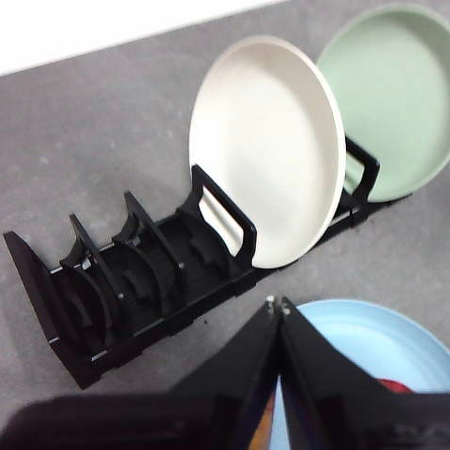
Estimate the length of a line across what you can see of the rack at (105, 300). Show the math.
Actual span ≈ 17.6 cm
Edge pixels: (36, 314), (250, 221)
Apparent span = √((250 - 36)² + (314 - 221)²) = 233 px
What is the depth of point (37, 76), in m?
0.65
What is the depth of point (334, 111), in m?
0.32
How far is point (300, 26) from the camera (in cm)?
80.0
